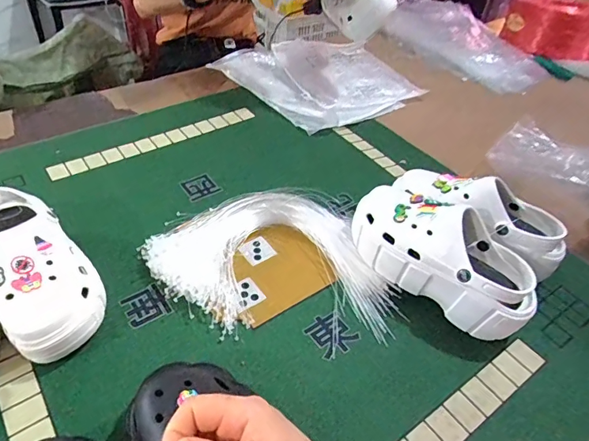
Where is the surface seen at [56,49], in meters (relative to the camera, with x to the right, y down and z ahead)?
(-0.622, -0.446, 1.149)

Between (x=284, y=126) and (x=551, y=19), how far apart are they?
670 mm

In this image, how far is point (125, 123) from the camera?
2.811 feet

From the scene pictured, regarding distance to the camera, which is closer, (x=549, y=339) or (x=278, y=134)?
(x=549, y=339)

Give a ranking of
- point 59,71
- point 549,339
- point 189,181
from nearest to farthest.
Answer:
1. point 549,339
2. point 189,181
3. point 59,71

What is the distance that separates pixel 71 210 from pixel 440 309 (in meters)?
0.561

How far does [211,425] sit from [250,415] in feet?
0.085

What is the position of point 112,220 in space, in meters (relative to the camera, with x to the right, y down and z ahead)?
(-0.276, 0.000, 0.669)

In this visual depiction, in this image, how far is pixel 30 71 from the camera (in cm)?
112.5

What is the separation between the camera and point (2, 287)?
1.571 feet

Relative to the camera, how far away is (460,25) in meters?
1.205

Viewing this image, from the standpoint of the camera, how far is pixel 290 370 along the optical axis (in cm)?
52.6

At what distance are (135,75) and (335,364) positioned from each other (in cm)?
111.1

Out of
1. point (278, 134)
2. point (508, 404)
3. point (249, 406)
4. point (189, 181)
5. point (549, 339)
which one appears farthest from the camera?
point (278, 134)

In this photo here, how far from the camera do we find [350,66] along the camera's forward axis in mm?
1076

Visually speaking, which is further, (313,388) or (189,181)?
(189,181)

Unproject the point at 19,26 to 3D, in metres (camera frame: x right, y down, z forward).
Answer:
(-1.423, -1.003, 2.278)

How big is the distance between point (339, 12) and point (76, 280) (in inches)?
27.99

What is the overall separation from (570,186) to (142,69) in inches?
44.66

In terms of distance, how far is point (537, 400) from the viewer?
531 millimetres

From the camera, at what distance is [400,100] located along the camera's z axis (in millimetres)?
1007

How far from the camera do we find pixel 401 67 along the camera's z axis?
121.4cm

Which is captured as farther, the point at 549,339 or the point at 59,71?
the point at 59,71
